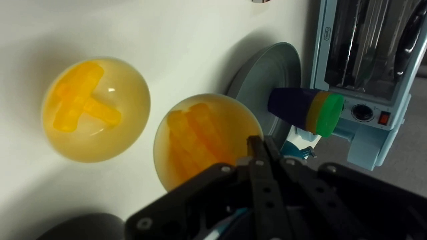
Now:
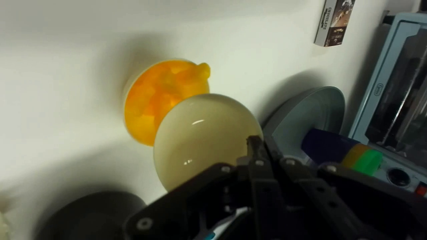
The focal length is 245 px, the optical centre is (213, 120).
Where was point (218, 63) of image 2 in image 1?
[153, 48]
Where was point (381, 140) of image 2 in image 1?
[340, 82]
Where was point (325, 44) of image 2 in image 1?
[263, 1]
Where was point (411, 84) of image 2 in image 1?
[356, 21]
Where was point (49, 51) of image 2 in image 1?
out of view
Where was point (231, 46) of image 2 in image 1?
[161, 26]
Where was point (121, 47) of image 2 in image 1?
[23, 60]
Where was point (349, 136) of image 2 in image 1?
[311, 87]
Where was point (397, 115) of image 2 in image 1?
[349, 54]
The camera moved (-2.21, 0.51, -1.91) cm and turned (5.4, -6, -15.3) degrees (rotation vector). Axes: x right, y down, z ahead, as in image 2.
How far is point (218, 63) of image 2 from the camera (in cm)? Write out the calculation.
Same point in image 1: (153, 48)
Lens distortion: small
With the camera's turn undone = (153, 48) rotated by (-5.4, 6, 15.3) degrees = (198, 64)
Disparity in x = 198 - 218 = -20 px
Pixels from centre = 198 - 213 = -15 px
Depth = (focal length × move right - pixels from centre × move ahead) / disparity = (245 × (-2.21) - (-15) × (-1.91)) / (-20) = (-541.45 - 28.65) / (-20) = -570.1 / (-20) = 28.5 cm
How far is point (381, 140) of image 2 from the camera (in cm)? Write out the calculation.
Same point in image 1: (340, 82)
Lens distortion: small
With the camera's turn undone = (340, 82) rotated by (-5.4, 6, 15.3) degrees = (377, 144)
Disparity in x = 377 - 381 = -4 px, too small to triangulate
Depth by eye ≈ 53.9 cm
